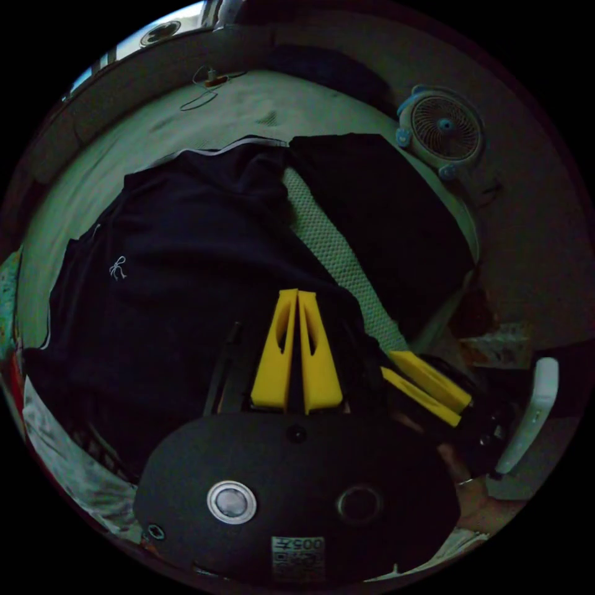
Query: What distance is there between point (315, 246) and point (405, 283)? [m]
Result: About 0.206 metres.
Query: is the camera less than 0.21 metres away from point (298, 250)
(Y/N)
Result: N.
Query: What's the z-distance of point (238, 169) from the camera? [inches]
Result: About 12.3 inches.
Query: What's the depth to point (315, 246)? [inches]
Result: About 13.2 inches.
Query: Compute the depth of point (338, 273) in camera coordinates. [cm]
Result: About 33.5 centimetres.
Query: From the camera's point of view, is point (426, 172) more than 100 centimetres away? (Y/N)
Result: N.
